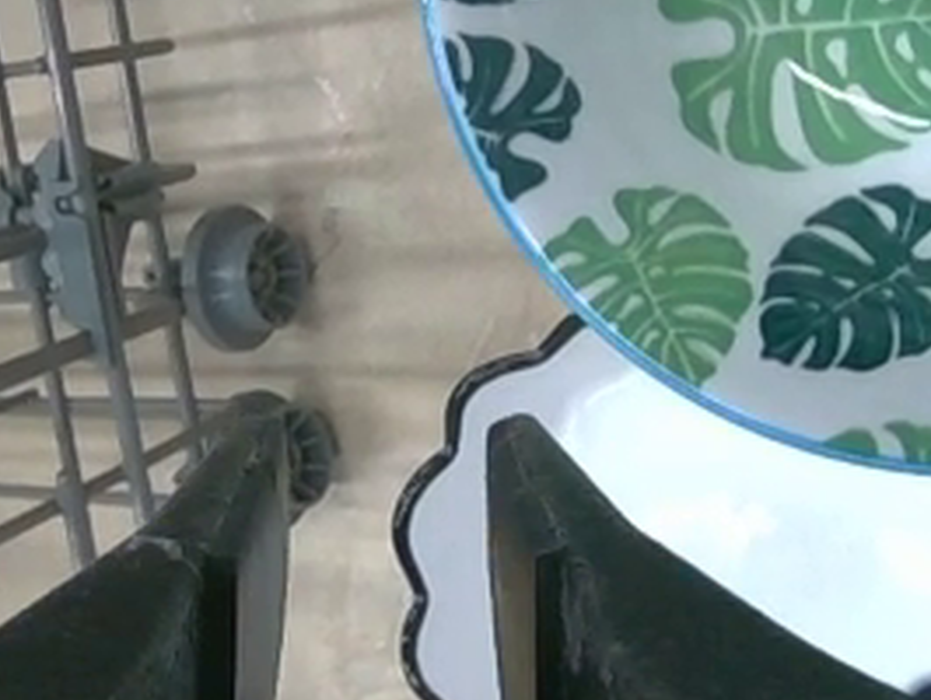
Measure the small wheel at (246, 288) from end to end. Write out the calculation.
Physical size ≈ 3.5 cm
Opposite edges: (246, 208), (246, 351)
Apparent size = 351 - 208 = 143 px
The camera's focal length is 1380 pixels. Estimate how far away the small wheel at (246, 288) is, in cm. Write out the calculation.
Distance from the camera = focal length · physical size / apparent size = 1380 · 3.5 / 143 = 33.8 cm
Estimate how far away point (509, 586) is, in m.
0.115
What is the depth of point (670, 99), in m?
0.191
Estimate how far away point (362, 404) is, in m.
0.354
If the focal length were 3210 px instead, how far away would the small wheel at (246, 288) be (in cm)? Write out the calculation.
Distance from the camera = focal length · physical size / apparent size = 3210 · 3.5 / 143 = 78.6 cm
